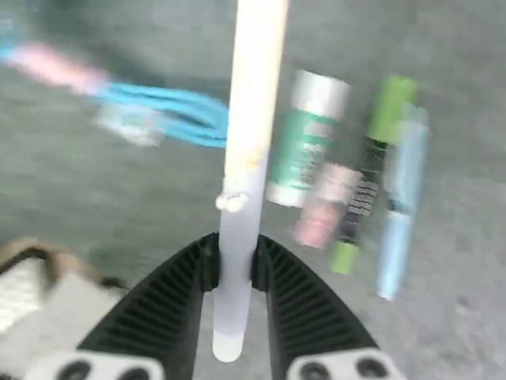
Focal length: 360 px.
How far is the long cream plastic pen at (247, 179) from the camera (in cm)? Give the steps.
Actual size: about 1.3 cm
Edges: (224, 177), (265, 182)
Size in pixels = sqrt((265 - 224)^2 + (182 - 177)^2) = 41 px
Depth = focal length * actual size / size in pixels = 360 * 1.3 / 41 = 11.4 cm
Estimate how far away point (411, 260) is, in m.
0.274
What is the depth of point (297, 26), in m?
0.214
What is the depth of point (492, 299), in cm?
29.4
